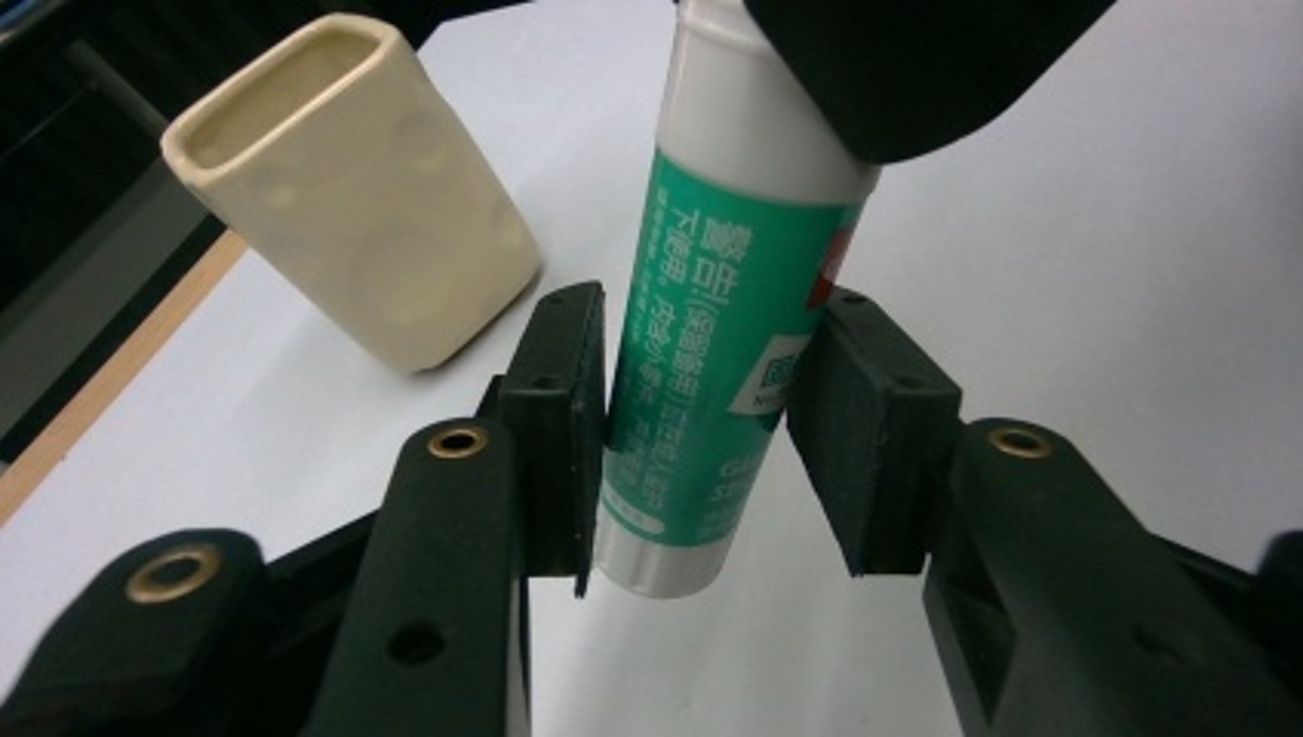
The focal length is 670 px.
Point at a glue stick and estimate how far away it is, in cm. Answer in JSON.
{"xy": [757, 191], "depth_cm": 8.0}
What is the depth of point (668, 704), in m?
0.17
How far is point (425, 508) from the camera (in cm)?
6.5
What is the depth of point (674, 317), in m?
0.09
